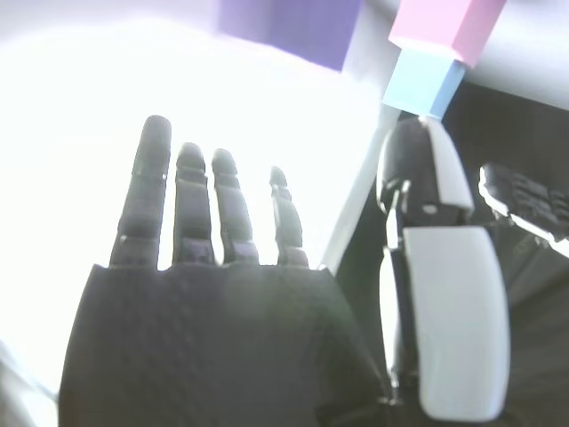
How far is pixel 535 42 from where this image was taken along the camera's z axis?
0.304 meters

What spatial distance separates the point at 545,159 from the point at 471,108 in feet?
0.662

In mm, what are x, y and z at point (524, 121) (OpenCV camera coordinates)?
(546, -247, 617)

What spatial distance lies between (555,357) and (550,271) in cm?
24.2

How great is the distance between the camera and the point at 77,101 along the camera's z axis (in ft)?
0.705

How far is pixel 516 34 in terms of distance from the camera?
0.306 m

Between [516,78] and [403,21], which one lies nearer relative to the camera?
[403,21]

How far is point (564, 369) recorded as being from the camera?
2.339ft

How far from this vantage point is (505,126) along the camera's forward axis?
639mm

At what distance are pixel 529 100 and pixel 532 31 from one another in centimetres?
43.2

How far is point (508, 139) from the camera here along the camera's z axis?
0.638 m

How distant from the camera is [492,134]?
0.657 meters

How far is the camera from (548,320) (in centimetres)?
72.6

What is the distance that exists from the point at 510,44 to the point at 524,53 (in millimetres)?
34

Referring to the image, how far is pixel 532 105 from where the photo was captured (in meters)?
0.602

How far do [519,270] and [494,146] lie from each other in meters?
0.362

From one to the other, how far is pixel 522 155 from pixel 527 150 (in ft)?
0.045

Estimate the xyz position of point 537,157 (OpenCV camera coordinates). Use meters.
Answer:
(0.573, -0.165, 0.613)

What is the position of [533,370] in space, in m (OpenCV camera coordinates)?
(0.711, 0.405, 0.762)
